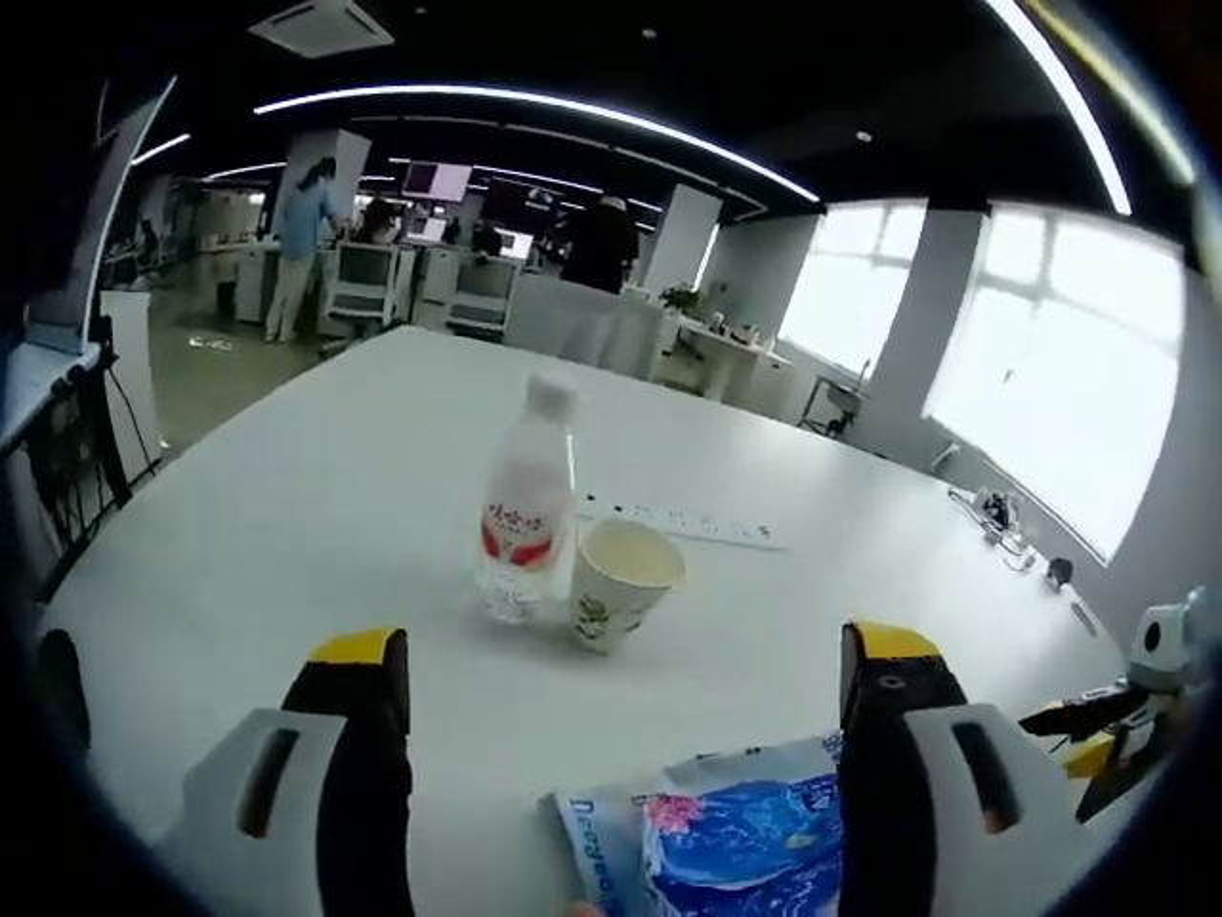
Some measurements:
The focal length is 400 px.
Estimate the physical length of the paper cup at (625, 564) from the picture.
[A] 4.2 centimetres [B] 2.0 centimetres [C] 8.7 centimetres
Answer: C
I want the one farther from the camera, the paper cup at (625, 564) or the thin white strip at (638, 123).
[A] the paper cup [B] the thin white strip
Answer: B
